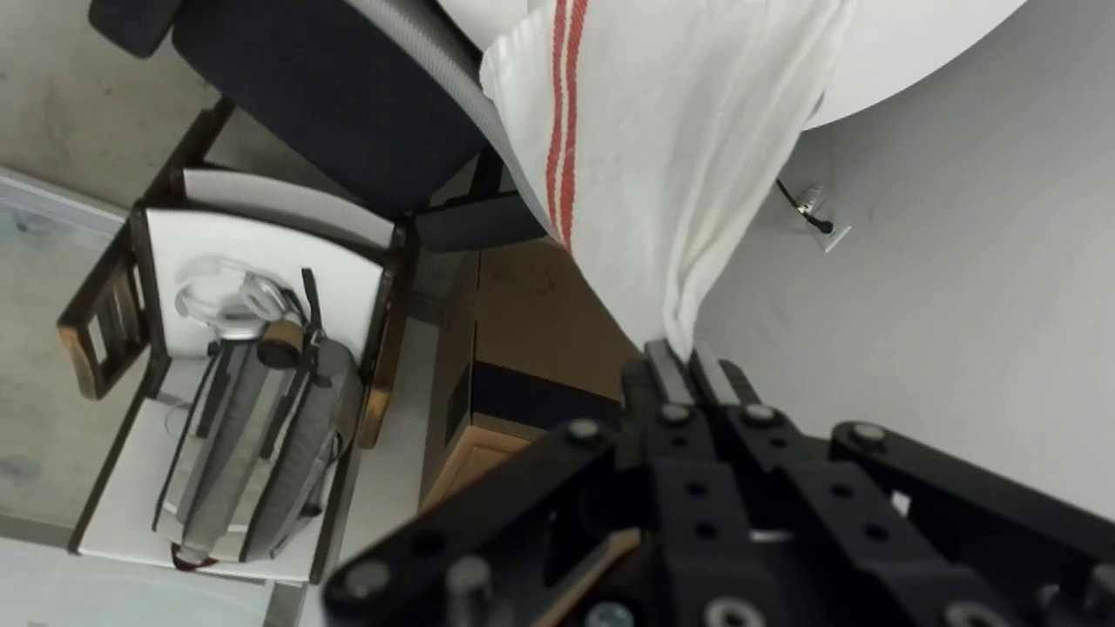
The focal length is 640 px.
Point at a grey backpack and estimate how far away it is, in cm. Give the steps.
Position in the image: (268, 429)
Edges: (192, 402), (342, 452)
Apparent size = sqrt((342 - 192)^2 + (452 - 402)^2) = 158 px
Real size ≈ 32.5 cm
Depth = focal length * real size / apparent size = 640 * 32.5 / 158 = 131.6 cm
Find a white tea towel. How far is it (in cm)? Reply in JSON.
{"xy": [652, 92], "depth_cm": 16.7}
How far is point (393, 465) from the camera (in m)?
1.57
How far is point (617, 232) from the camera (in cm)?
17.8
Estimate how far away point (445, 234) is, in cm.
116.4
